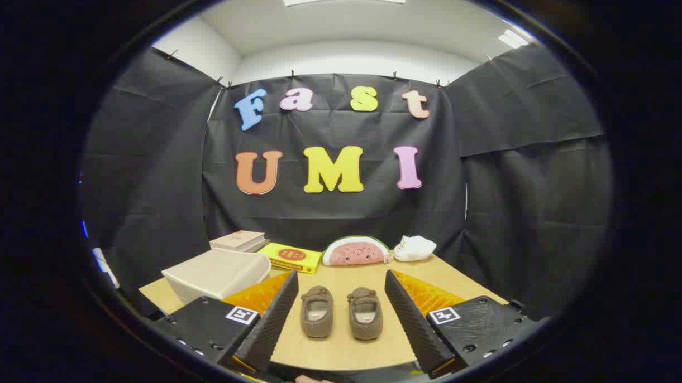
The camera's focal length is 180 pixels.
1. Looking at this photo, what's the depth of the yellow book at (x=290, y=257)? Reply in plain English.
Looking through the camera, the yellow book at (x=290, y=257) is about 70.0 centimetres away.
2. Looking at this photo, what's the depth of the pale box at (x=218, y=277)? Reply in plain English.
Looking through the camera, the pale box at (x=218, y=277) is about 28.6 centimetres away.
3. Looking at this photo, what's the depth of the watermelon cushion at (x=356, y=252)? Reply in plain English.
Looking through the camera, the watermelon cushion at (x=356, y=252) is about 73.0 centimetres away.
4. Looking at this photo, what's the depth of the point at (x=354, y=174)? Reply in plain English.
Looking through the camera, the point at (x=354, y=174) is about 107.7 centimetres away.
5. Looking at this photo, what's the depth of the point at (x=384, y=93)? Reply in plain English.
Looking through the camera, the point at (x=384, y=93) is about 110.7 centimetres away.
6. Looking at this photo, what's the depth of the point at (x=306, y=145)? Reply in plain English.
Looking through the camera, the point at (x=306, y=145) is about 108.9 centimetres away.
